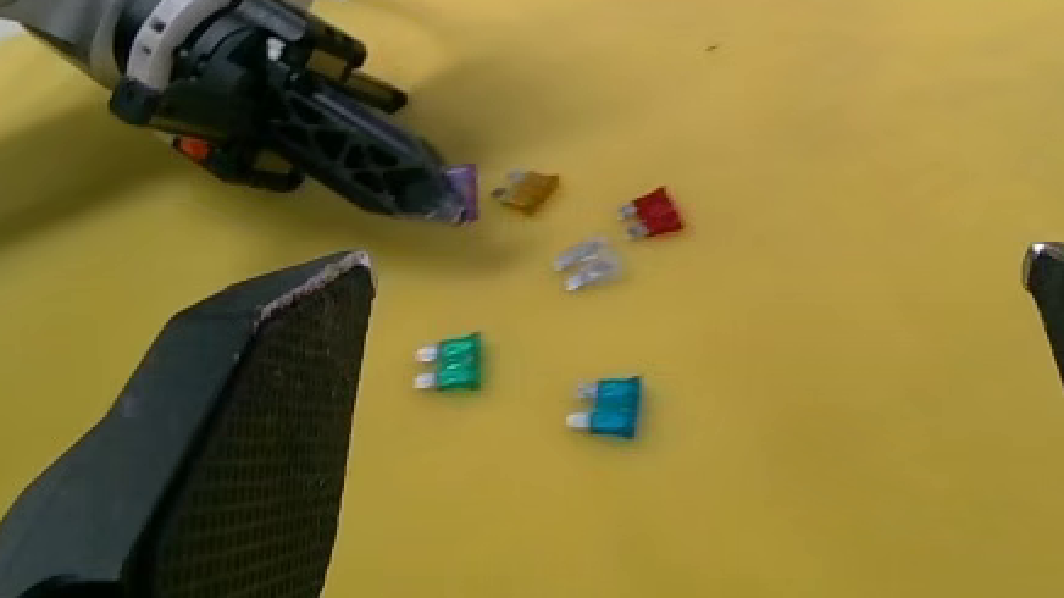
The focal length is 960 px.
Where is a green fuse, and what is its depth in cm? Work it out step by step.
Location: (447, 362)
Endpoints: (422, 365), (482, 361)
Span in pixels = √((482 − 422)² + (365 − 361)²) = 60 px
Physical span ≈ 1.9 cm
Depth = focal length × physical span ÷ span in pixels = 960 × 1.9 ÷ 60 = 30.4 cm
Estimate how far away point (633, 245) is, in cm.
33.0
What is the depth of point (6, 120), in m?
0.391
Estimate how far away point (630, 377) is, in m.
0.286
